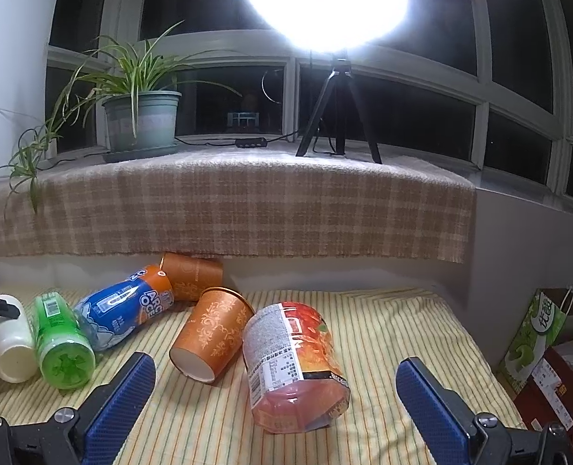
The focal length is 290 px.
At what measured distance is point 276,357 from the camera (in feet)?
0.671

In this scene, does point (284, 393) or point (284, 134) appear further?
point (284, 134)

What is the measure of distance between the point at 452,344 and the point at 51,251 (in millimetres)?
630

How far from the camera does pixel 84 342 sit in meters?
0.225

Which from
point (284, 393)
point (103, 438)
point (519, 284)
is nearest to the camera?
point (103, 438)

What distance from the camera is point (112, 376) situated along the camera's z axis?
24.3cm

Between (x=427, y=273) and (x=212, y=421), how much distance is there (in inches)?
15.46

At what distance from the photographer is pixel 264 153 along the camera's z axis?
0.442 meters

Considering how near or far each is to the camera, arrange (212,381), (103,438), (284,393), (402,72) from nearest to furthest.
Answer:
(103,438), (284,393), (212,381), (402,72)

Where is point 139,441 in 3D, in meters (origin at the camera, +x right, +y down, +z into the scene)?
(-0.126, 0.176, 0.178)

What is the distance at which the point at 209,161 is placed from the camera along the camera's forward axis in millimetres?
365

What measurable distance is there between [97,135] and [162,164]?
87.0 centimetres

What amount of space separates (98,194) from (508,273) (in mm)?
733

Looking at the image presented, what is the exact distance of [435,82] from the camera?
39.76 inches

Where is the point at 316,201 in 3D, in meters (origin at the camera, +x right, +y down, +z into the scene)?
(0.039, -0.041, 0.383)

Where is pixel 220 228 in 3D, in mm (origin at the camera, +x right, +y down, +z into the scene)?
(-89, -7, 388)

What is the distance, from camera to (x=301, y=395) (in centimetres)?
18.2

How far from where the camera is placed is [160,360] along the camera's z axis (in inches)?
10.95

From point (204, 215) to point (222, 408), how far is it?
0.244m

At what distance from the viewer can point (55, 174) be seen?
0.348 meters

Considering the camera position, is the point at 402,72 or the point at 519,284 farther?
the point at 402,72

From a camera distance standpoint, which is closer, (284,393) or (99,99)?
(284,393)

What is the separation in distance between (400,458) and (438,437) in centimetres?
17.7
